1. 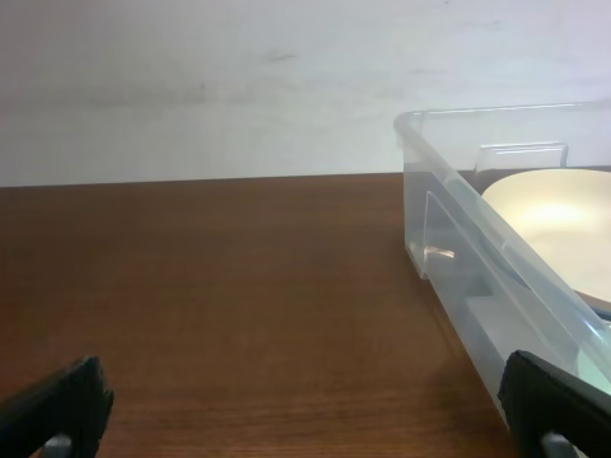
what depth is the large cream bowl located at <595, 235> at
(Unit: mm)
About 383 mm.

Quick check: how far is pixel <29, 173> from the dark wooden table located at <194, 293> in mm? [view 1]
About 415 mm.

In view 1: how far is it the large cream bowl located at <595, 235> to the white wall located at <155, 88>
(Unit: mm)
About 547 mm.

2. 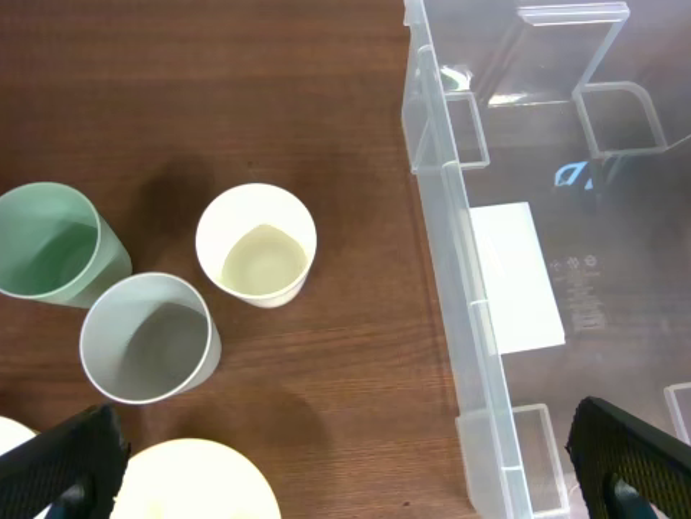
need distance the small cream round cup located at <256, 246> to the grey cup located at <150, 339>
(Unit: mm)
About 105 mm.

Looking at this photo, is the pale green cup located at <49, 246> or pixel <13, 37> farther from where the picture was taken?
Pixel <13, 37>.

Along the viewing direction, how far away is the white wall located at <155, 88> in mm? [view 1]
About 564 mm.

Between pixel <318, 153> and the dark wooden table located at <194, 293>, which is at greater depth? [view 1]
Pixel <318, 153>.

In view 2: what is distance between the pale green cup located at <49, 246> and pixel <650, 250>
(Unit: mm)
About 491 mm.

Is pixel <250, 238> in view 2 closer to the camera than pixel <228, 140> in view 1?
Yes.

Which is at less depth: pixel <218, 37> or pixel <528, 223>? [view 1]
Pixel <528, 223>.

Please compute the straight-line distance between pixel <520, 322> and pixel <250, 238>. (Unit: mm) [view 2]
About 226 mm.

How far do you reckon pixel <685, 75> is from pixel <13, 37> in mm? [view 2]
About 612 mm.

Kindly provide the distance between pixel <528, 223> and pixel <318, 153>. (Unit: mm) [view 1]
About 310 mm.

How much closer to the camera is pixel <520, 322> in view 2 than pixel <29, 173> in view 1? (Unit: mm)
254 mm.

